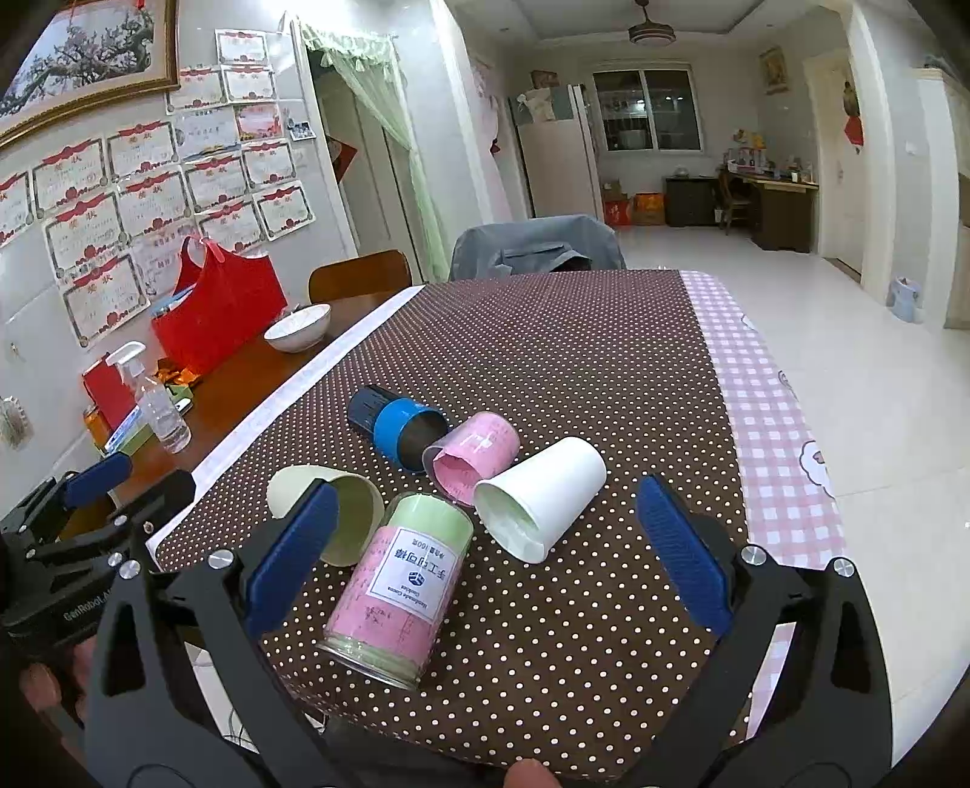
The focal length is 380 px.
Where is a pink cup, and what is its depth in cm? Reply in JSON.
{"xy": [483, 447], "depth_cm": 30.1}
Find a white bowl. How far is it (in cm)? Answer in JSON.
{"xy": [297, 332], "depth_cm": 70.6}
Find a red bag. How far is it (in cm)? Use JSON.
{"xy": [237, 296], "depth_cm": 88.6}
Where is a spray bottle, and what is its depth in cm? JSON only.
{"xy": [170, 425], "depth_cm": 48.5}
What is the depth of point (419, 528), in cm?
22.5
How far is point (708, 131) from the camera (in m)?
3.44
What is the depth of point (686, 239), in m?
3.41
